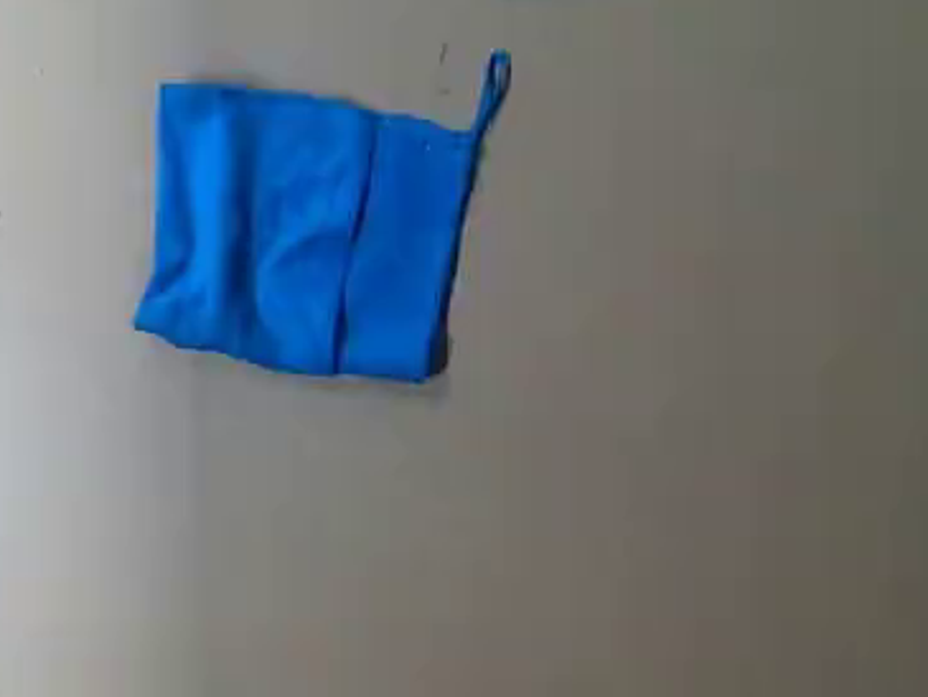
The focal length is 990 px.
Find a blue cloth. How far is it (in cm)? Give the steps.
Position in the image: (308, 232)
Endpoints: (158, 185), (464, 220)
Size in the image = √((464 - 158)² + (220 - 185)²) = 308 px
Physical size ≈ 17.1 cm
Depth = focal length × physical size / size in the image = 990 × 17.1 / 308 = 55.0 cm
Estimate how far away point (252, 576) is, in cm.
59.4
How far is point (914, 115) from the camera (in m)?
0.535
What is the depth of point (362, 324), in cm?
55.8
